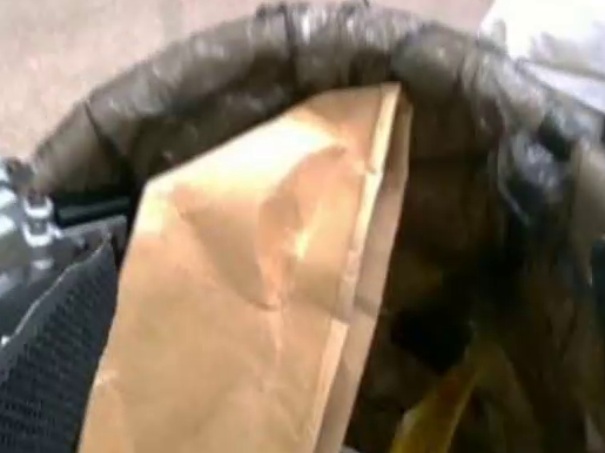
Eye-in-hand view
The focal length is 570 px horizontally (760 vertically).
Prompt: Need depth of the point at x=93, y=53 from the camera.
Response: 43.0 in

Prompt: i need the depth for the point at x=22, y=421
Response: 3.4 in

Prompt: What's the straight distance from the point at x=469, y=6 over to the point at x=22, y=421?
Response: 48.4 in

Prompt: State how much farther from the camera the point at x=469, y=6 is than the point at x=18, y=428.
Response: 43.6 in

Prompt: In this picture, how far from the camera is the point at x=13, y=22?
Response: 45.5 in

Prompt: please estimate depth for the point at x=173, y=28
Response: 45.2 in

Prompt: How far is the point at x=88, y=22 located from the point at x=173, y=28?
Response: 6.7 in

